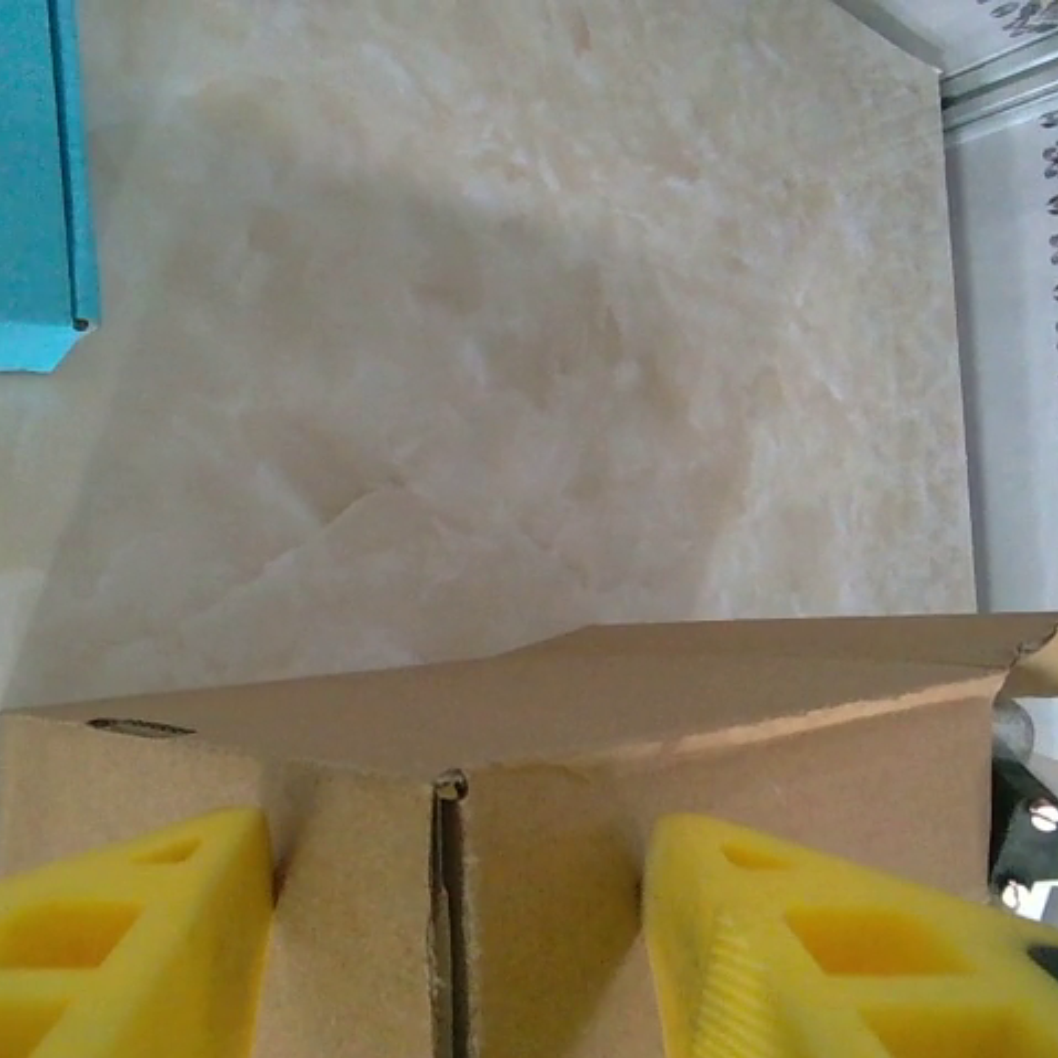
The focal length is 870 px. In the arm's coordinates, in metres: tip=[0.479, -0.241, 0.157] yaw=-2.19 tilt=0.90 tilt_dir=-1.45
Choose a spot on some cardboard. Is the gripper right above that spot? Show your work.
Cardboard: at (460, 807)
Spot straight below the gripper: (461, 854)
Error right in the picture ≈ -0.009 m
Error up in the picture ≈ 0.008 m
Picture right, in the arm's axes = (cos(yaw), sin(yaw)) = (cos(-2.19), sin(-2.19)) = (-0.580, -0.814)
Picture up, in the arm's axes = (-sin(yaw), cos(yaw)) = (0.814, -0.580)
Move = error right × picture right + error up × picture up = -0.009 × (-0.580, -0.814) + 0.008 × (0.814, -0.580) = (0.012, 0.003) m
New position = tip + move = (0.479, -0.241) + (0.012, 0.003) = (0.491, -0.238) m
Distance to move = √(0.012² + 0.003²) = 0.012 m
Lined up (within 0.02 m)? 0.012 < 0.02, so yes
